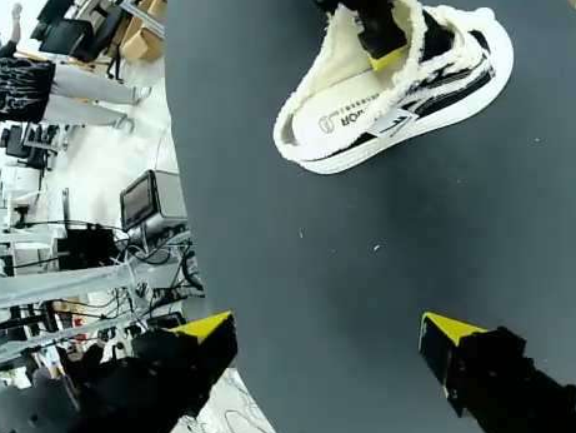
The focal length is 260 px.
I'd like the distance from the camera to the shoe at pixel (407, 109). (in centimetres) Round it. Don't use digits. eighteen centimetres
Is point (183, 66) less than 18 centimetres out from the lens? no
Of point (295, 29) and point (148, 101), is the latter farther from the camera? yes
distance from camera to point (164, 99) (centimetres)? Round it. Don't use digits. one hundred fifty-three centimetres
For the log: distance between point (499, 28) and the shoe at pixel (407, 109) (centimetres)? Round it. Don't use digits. fourteen centimetres
